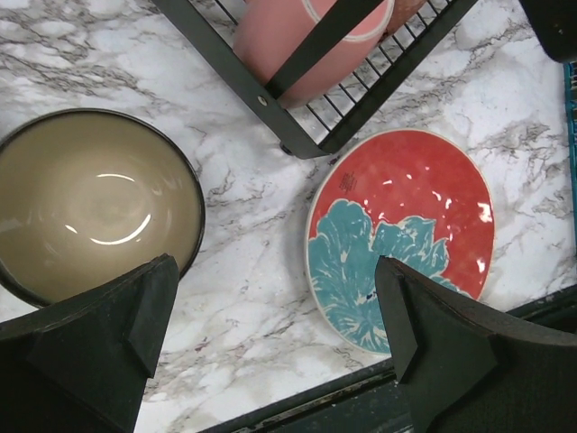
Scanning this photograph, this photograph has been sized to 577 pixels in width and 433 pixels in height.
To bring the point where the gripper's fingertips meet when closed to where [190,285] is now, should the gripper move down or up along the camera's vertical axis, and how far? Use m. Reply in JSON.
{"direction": "down", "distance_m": 0.035}

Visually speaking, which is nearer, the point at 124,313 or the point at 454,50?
the point at 124,313

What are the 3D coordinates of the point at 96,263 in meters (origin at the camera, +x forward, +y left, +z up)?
(0.244, 0.136, -0.030)

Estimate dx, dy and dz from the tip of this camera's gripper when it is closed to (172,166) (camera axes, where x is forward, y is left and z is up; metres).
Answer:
(0.077, 0.070, 0.054)

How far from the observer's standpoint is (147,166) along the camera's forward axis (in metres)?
0.238

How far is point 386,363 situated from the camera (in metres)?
0.371

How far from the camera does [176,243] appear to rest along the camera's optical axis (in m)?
0.238

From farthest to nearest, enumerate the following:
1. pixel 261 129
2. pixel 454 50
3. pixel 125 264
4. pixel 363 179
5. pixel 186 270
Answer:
pixel 454 50 → pixel 363 179 → pixel 261 129 → pixel 125 264 → pixel 186 270

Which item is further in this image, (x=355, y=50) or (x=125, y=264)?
(x=125, y=264)

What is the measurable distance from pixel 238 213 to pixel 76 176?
12.2 centimetres

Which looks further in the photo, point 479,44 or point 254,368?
point 479,44

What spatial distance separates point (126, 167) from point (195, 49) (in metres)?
0.112

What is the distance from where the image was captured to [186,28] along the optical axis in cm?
24.5

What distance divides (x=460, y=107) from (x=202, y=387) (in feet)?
1.233

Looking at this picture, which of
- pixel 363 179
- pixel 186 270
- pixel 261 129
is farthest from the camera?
pixel 363 179

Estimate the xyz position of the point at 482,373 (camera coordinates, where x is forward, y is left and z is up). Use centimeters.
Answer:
(7.0, -3.8, -3.1)

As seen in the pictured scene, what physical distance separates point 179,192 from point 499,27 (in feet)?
1.279

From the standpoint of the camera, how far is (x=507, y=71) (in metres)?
0.393

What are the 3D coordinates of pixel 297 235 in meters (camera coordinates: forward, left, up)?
(0.323, -0.006, -0.014)

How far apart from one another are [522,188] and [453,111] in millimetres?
137

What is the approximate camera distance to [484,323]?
7.7 centimetres

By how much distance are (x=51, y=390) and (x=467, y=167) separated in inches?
14.46

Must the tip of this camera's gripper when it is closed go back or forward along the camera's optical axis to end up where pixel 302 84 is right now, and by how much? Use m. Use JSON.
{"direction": "forward", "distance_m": 0.076}

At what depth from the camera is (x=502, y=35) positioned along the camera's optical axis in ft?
1.266

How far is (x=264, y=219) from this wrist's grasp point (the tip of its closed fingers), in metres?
0.164

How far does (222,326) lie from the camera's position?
30.6 cm

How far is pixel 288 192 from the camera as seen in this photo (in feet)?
1.038
